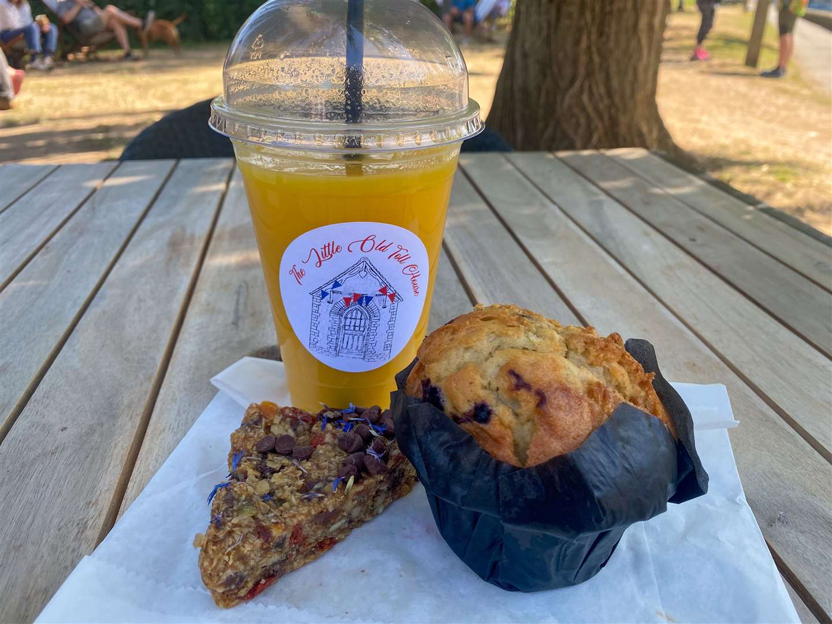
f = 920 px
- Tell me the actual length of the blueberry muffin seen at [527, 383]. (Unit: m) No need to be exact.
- About 0.08 meters
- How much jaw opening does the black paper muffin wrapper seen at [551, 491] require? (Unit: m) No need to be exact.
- About 0.08 meters
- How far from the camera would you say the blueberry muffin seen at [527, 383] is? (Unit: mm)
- About 291 millimeters
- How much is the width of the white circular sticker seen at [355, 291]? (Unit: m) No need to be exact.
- About 0.06 meters
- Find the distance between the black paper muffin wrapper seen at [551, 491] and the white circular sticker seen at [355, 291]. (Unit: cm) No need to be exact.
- About 11 centimeters
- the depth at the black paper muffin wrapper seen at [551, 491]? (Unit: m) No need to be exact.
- About 0.27 meters
